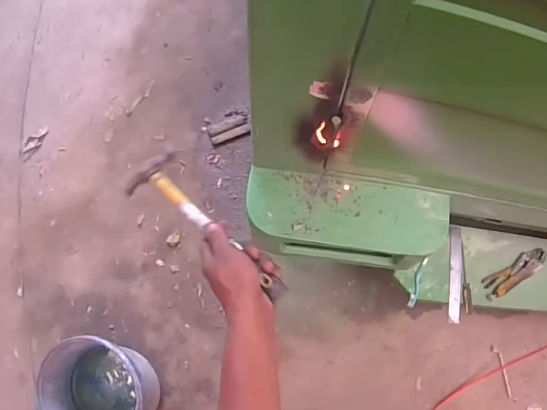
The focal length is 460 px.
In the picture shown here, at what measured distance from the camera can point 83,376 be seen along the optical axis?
1.228 meters

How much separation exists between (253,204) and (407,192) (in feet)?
0.954

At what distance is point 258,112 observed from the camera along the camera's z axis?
678mm

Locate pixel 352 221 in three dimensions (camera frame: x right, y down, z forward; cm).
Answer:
(14.3, 2.9, 82.0)

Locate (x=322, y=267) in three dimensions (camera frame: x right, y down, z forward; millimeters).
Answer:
(155, 200, 1445)

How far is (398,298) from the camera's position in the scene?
1.437 meters

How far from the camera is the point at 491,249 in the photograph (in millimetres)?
1071

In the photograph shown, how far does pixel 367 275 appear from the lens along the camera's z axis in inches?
55.41

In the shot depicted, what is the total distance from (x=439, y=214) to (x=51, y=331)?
1.279 metres

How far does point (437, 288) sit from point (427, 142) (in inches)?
20.04

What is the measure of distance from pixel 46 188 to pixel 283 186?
1095 millimetres

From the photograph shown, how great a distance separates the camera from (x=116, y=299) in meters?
1.414

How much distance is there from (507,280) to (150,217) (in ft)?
3.667

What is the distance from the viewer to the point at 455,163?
724mm

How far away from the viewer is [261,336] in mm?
475

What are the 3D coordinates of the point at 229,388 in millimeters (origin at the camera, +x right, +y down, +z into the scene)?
(-52, 193, 456)

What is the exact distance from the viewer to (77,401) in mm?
1192
